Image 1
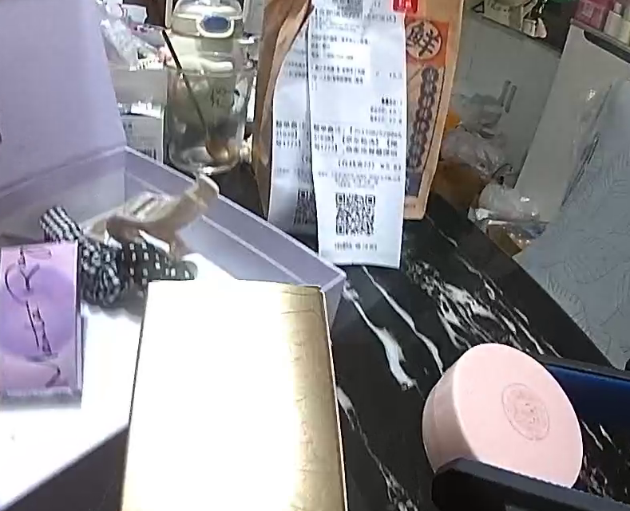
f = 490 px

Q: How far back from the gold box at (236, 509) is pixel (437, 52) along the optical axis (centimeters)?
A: About 30 cm
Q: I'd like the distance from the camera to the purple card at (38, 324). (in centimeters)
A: About 24 cm
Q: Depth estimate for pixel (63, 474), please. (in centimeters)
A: About 16 cm
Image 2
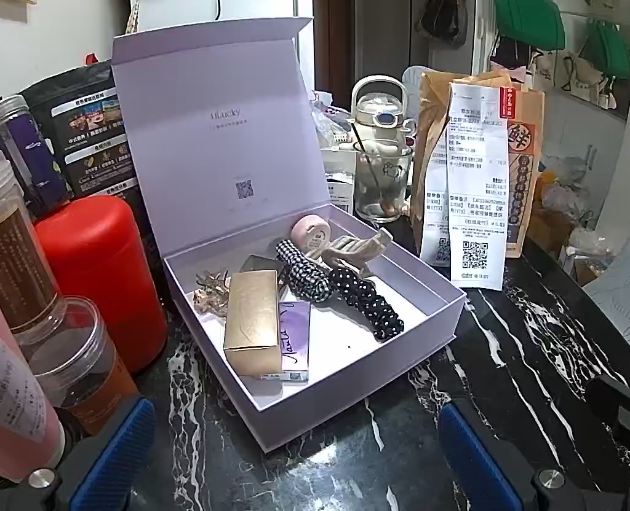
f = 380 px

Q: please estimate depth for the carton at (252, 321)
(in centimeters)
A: About 31 cm
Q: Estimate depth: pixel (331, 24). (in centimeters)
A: About 342 cm
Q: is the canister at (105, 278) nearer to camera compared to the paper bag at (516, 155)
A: Yep
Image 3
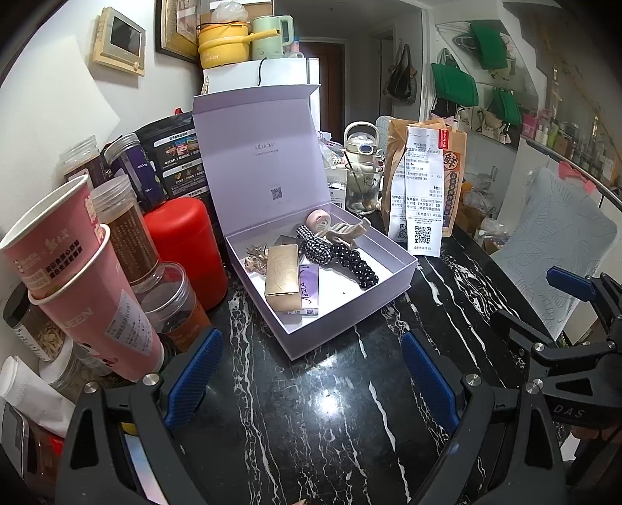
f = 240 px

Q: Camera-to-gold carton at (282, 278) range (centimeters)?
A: About 31 cm
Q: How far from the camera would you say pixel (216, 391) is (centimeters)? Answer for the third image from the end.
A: About 10 cm
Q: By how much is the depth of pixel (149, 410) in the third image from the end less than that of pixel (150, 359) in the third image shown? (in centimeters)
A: 7 cm
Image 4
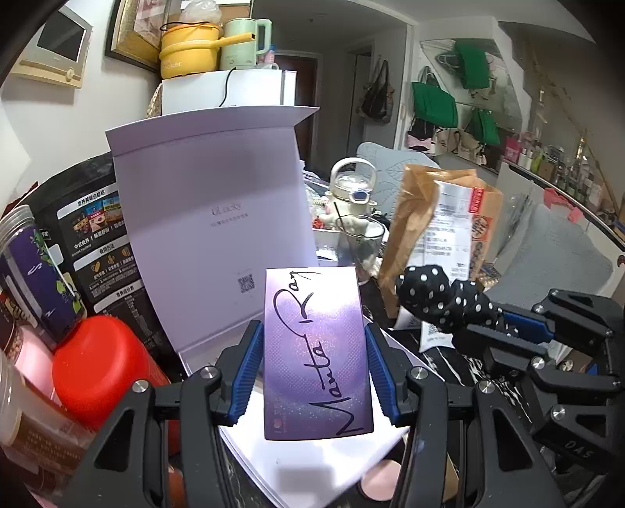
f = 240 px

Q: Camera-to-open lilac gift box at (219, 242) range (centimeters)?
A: About 25 cm
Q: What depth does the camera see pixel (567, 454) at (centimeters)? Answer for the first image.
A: About 12 cm
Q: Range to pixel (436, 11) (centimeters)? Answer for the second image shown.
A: About 188 cm
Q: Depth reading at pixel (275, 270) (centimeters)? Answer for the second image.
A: About 37 cm
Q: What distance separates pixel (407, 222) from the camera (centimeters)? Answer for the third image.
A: About 41 cm
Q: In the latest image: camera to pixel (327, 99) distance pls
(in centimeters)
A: About 289 cm
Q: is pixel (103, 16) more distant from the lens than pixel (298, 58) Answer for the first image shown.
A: Yep
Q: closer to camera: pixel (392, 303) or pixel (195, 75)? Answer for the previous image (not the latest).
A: Pixel (392, 303)
